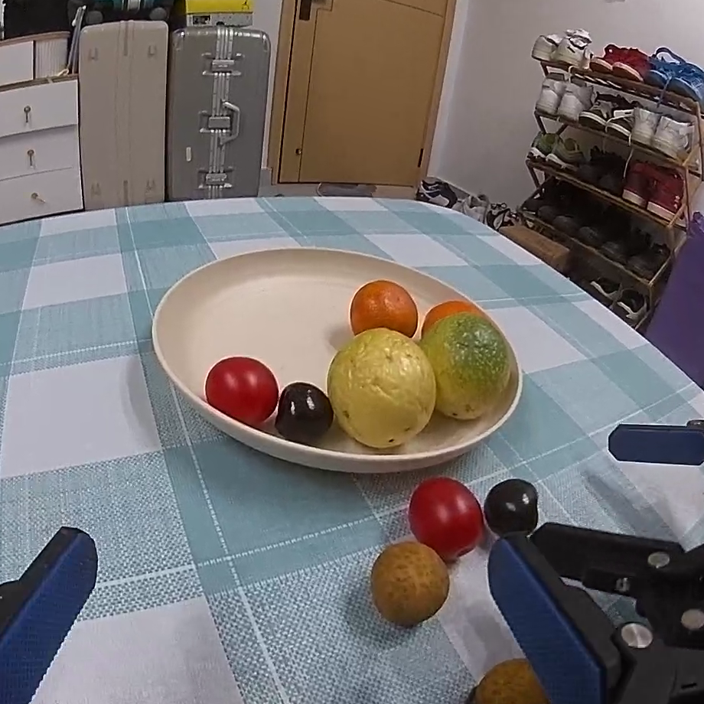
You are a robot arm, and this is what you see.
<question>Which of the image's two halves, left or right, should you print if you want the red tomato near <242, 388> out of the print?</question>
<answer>right</answer>
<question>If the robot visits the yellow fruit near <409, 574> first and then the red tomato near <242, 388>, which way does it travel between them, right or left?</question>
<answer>left</answer>
